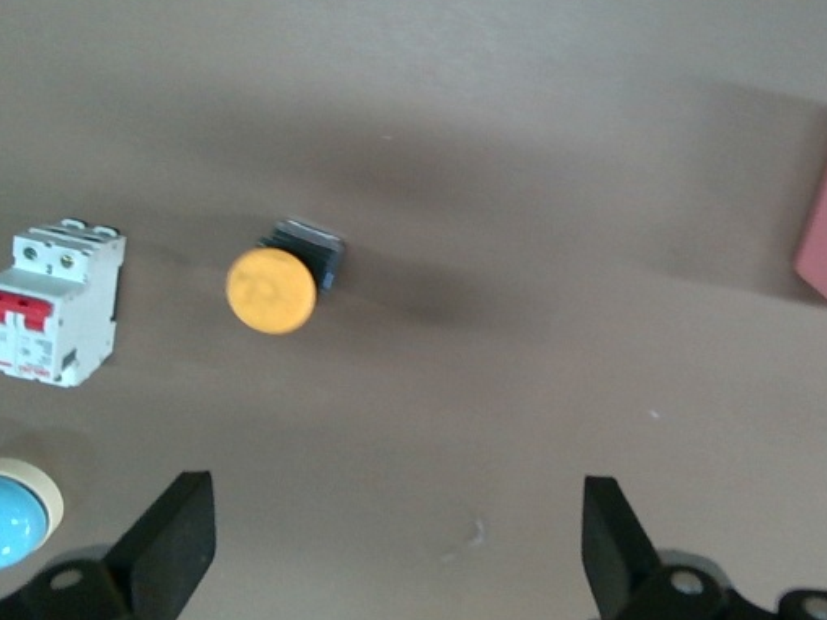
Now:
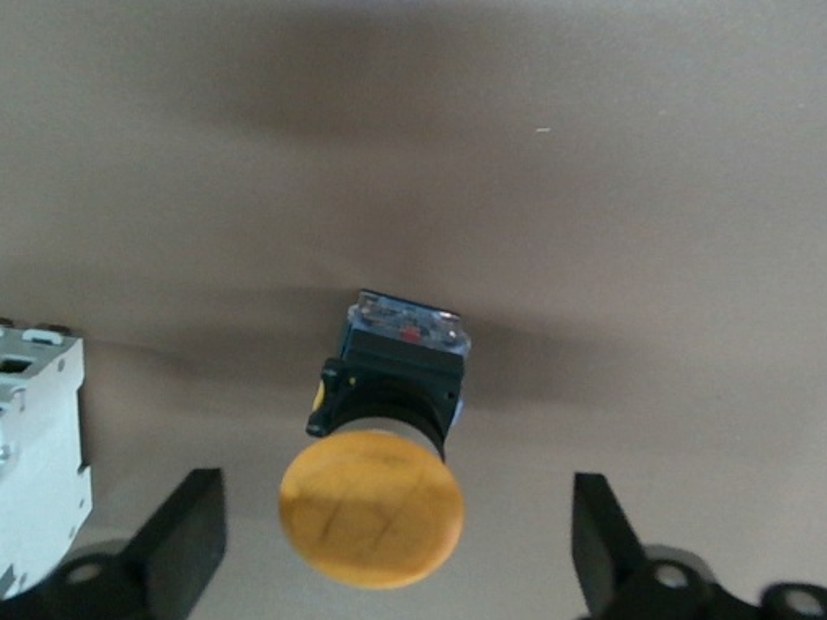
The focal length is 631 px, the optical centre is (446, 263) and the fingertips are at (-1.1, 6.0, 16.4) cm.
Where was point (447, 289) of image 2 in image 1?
[335, 223]
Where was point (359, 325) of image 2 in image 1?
[281, 229]
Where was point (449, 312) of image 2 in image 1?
[335, 236]
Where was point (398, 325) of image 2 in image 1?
[303, 234]
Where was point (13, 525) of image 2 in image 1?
[82, 325]
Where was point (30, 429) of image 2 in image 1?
[96, 273]
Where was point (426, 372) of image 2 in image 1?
[312, 251]
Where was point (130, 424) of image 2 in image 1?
[145, 294]
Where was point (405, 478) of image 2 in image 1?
[286, 268]
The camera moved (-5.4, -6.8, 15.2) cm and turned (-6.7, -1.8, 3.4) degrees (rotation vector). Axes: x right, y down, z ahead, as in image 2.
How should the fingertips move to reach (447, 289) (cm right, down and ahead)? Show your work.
In image 1: (335, 223)
Lens distortion: small
Corrected for the turn = (335, 223) rotated by (6.7, 1.8, -3.4) degrees = (350, 155)
Shift in y = 155 - 289 = -134 px
Pixels from centre = 155 - 263 = -108 px
Depth = (focal length * move down - pixels from centre * move ahead) / shift = (631 * (-6.8) - (-108) * 15.2) / (-134) = (-4290.8 - (-1641.6)) / (-134) = -2649.2 / (-134) = 19.8 cm
Right of the camera = (x - centre x) * depth / focal length = (447 - 446) * 19.8 / 631 = 0.0 cm
Down from the camera = (y - centre y) * depth / focal length = (289 - 263) * 19.8 / 631 = 0.8 cm
From the fingertips = (right, down, depth) - fingertips = (0.0, 0.8, 19.8) - (-1.1, 6.0, 16.4) = (1.1, -5.2, 3.4) cm
Would closing now pinch that exact spot? no
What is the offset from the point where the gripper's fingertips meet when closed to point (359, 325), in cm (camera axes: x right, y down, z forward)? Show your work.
In image 1: (281, 229)
Lens distortion: small
Corrected for the turn = (281, 229) rotated by (6.7, 1.8, -3.4) degrees = (296, 164)
Shift in y = 164 - 325 = -161 px
Pixels from centre = 164 - 263 = -99 px
Depth = (focal length * move down - pixels from centre * move ahead) / shift = (631 * (-6.8) - (-99) * 15.2) / (-161) = (-4290.8 - (-1504.8)) / (-161) = -2786 / (-161) = 17.3 cm
Right of the camera = (x - centre x) * depth / focal length = (359 - 446) * 17.3 / 631 = -2.4 cm
Down from the camera = (y - centre y) * depth / focal length = (325 - 263) * 17.3 / 631 = 1.7 cm
From the fingertips = (right, down, depth) - fingertips = (-2.4, 1.7, 17.3) - (-1.1, 6.0, 16.4) = (-1.3, -4.3, 0.9) cm
Would closing now pinch that exact spot? no
